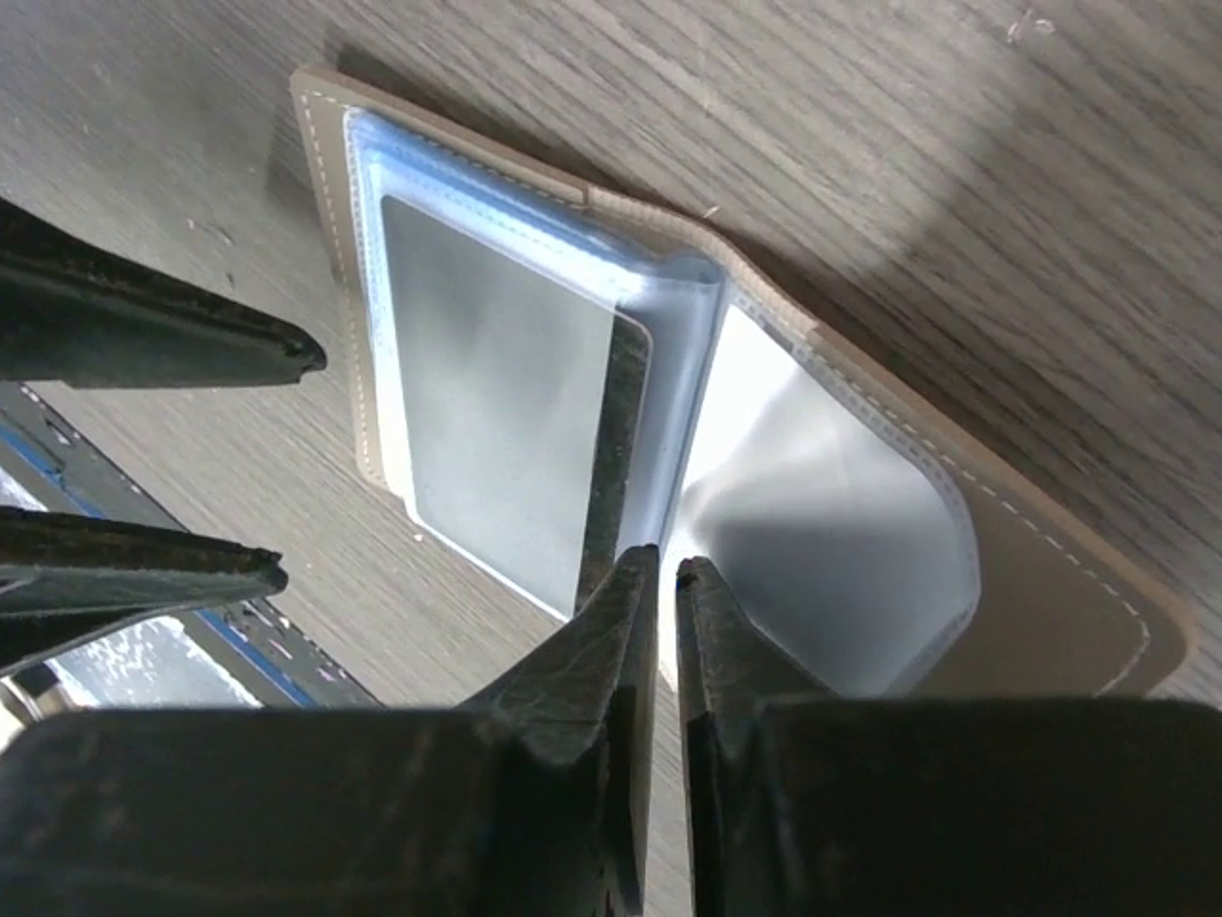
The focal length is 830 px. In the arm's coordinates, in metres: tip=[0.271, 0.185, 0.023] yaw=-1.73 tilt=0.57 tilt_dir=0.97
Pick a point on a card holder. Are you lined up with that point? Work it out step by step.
Card holder: pixel (610, 402)
Going straight down, the gripper lands at: (706, 519)
Error right in the picture ≈ -0.010 m
Error up in the picture ≈ 0.032 m
Picture right, in the arm's axes = (cos(yaw), sin(yaw)) = (cos(-1.73), sin(-1.73)) = (-0.159, -0.987)
Picture up, in the arm's axes = (-sin(yaw), cos(yaw)) = (0.987, -0.159)
Move = error right * picture right + error up * picture up = -0.010 * (-0.159, -0.987) + 0.032 * (0.987, -0.159) = (0.033, 0.005) m
New position = tip + move = (0.271, 0.185) + (0.033, 0.005) = (0.304, 0.190) m
Length of the move = sqrt(0.033^2 + 0.005^2) = 0.033 m
Lined up (within 0.02 m)? 0.033 >= 0.02, so no
